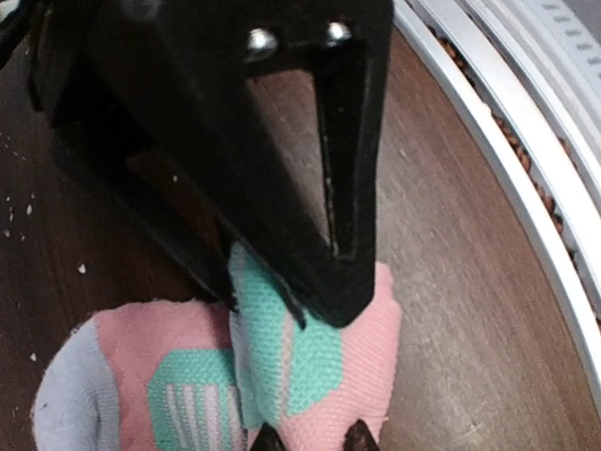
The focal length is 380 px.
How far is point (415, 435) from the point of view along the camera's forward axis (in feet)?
0.369

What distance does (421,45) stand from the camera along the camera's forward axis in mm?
162

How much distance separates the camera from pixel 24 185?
0.138 meters

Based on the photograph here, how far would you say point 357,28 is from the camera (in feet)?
0.237

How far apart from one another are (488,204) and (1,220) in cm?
20.7

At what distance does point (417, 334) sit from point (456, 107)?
97mm

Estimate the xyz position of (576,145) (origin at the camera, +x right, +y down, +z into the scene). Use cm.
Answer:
(13.1, -4.0, 14.6)

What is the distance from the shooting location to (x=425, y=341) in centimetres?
12.3

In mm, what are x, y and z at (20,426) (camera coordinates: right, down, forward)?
(-112, 78, 108)

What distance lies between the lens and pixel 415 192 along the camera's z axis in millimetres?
139

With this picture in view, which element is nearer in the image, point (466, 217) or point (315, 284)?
point (315, 284)

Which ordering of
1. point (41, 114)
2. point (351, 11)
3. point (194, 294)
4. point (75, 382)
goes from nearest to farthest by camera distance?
point (351, 11) < point (75, 382) < point (194, 294) < point (41, 114)

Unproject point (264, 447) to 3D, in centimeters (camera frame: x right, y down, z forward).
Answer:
(-0.8, 5.0, 7.6)

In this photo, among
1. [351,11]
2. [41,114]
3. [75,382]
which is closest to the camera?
[351,11]

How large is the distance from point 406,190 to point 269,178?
3.42 inches

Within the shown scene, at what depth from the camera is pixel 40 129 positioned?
14.7 centimetres

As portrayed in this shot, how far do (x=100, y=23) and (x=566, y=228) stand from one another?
17.2 cm

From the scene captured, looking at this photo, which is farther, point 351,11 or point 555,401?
point 555,401

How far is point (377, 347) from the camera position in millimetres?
94

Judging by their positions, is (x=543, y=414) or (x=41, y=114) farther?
(x=41, y=114)

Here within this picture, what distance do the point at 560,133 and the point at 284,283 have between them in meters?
0.153

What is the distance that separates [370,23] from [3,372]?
0.574 ft

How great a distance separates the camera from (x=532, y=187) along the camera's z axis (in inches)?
5.54
